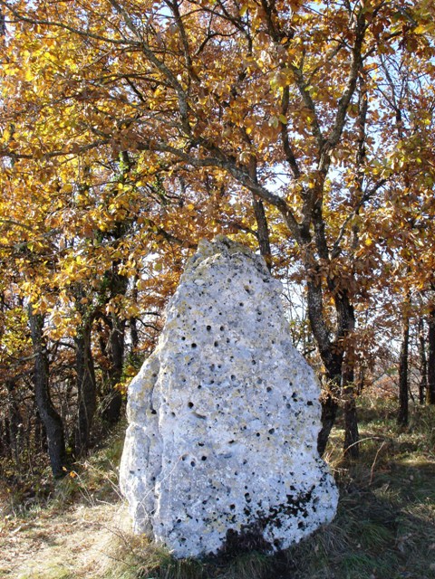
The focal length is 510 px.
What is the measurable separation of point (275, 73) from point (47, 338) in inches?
323

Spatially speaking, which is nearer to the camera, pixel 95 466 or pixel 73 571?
pixel 73 571

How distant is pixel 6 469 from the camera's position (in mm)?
10461

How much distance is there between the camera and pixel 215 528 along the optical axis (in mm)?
4164

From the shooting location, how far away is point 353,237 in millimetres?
6738

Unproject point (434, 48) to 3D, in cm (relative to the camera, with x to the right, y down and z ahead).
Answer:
(240, -267, 568)

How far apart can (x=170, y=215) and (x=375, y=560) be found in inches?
181

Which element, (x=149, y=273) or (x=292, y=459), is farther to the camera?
(x=149, y=273)

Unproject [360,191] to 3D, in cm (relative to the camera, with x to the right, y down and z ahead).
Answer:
(191, -131, 687)

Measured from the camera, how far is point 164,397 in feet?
14.5

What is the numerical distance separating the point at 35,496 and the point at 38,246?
4070mm

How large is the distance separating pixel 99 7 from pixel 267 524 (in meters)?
7.07

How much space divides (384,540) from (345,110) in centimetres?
454

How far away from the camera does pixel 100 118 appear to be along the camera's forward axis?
19.4 ft

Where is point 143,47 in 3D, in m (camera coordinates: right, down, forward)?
(-0.76, -2.50, 5.30)

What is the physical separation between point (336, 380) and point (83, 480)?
4.30m

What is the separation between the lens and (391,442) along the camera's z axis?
24.6 ft

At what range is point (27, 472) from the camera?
9586mm

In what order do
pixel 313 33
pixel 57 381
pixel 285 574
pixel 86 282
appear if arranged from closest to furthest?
pixel 285 574 → pixel 313 33 → pixel 86 282 → pixel 57 381

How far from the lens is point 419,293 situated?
7.65m

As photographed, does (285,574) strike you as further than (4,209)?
No

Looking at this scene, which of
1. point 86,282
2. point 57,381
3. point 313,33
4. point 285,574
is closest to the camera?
point 285,574

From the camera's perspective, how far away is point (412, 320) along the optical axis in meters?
8.27
